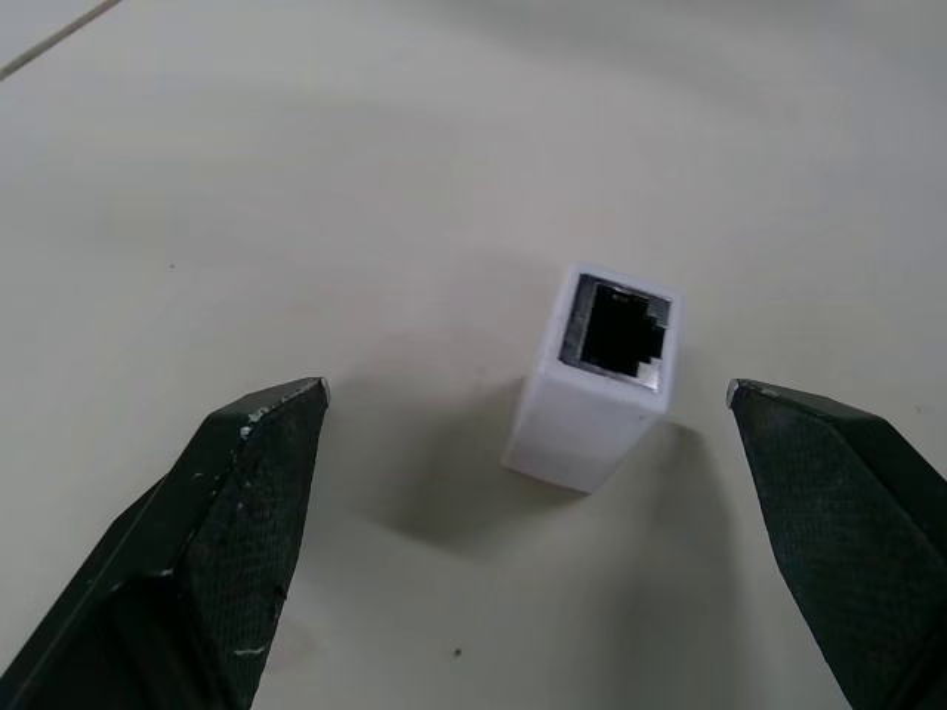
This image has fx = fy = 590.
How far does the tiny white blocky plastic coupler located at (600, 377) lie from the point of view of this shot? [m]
0.082 meters

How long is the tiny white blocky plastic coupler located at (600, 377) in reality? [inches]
1.5 inches

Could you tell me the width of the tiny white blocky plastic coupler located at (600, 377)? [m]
0.020 meters

